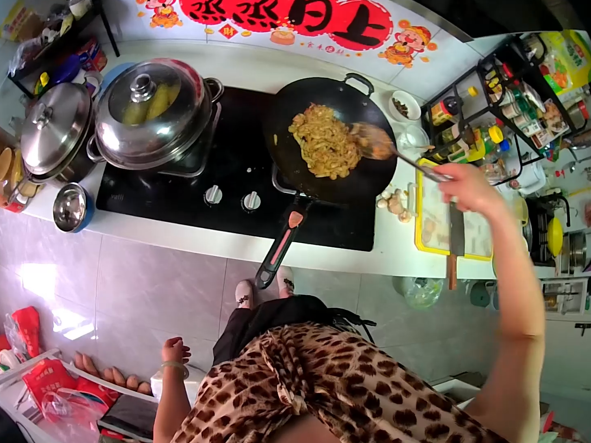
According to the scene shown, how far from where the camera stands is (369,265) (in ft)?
2.070

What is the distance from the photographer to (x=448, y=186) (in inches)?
13.90

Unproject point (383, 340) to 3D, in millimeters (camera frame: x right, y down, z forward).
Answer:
(639, 865, 1581)

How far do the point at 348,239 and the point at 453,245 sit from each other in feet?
1.260

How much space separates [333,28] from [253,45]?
0.819ft

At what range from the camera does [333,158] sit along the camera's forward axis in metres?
0.576

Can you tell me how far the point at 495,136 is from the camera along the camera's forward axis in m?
0.549

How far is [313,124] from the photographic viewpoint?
566 millimetres

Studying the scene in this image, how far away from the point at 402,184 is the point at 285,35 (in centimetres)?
56.0

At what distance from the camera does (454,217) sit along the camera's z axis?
690mm

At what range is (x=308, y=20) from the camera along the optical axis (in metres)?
0.497

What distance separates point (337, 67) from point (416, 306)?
83.1cm

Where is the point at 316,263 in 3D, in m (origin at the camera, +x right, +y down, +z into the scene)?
(0.052, 0.105, 0.618)

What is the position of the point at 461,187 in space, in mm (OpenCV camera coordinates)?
(262, -53, 328)

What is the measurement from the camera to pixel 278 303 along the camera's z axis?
50.0 centimetres

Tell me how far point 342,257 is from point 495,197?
16.16 inches

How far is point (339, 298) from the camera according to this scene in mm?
1495

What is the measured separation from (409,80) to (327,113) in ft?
1.204
